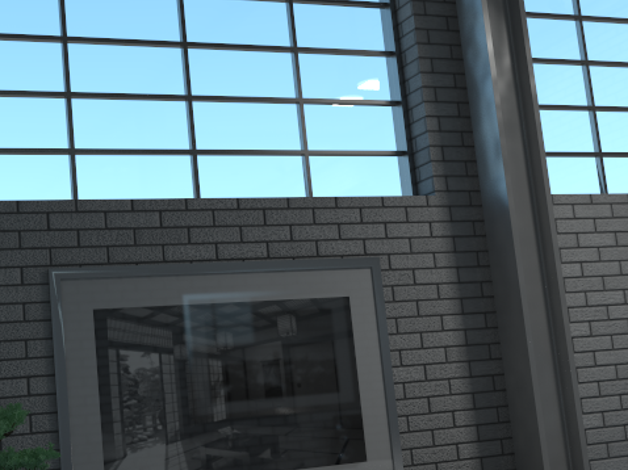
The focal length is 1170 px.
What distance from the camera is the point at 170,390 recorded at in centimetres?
468

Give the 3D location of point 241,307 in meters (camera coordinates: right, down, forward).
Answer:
(-0.31, 0.31, 4.88)

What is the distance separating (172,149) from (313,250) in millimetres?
763

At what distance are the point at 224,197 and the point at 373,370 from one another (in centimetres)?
101

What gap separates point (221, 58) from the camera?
5.29 metres

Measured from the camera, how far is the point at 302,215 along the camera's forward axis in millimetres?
5101

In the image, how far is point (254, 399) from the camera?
4829mm

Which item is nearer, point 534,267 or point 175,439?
point 175,439

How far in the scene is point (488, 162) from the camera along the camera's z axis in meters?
5.35

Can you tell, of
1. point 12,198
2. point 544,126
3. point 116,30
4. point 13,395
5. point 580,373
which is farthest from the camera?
point 544,126

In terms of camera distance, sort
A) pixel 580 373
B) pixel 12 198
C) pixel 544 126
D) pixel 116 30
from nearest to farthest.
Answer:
pixel 12 198 < pixel 116 30 < pixel 580 373 < pixel 544 126

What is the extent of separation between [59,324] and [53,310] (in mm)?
62

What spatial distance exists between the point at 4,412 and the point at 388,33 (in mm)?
3159

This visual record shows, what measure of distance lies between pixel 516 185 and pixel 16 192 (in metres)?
2.24

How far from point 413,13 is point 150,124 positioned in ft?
4.59

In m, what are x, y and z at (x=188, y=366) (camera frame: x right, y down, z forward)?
(-0.51, 0.54, 4.73)

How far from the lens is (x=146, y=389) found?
4.64 metres

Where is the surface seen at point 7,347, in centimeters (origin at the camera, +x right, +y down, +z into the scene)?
(-118, 43, 444)

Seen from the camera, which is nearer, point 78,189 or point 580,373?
point 78,189

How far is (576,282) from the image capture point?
18.6 feet

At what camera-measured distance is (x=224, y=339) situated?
190 inches

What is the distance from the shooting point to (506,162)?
5256 mm
